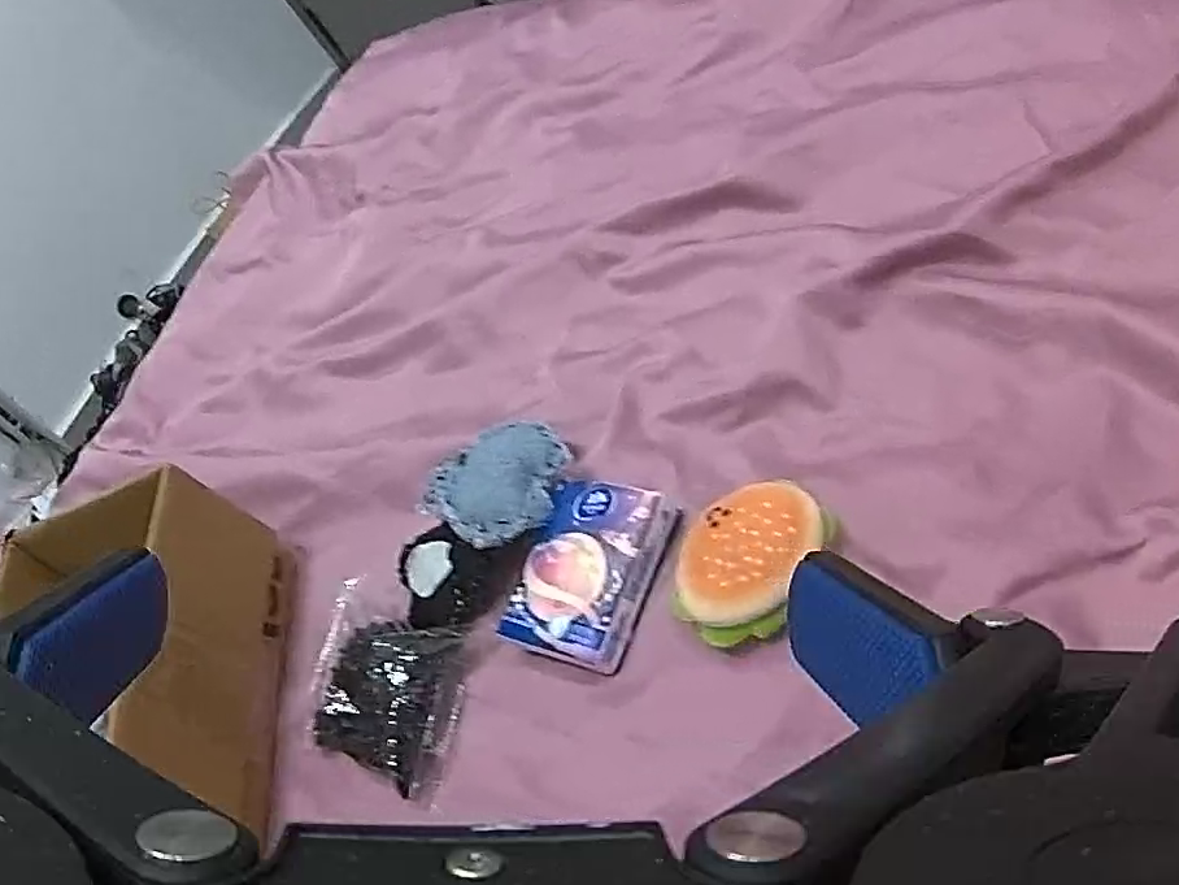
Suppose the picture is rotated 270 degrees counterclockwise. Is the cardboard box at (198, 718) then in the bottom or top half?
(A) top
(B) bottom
A
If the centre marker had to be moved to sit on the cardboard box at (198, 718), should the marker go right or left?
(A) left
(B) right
A
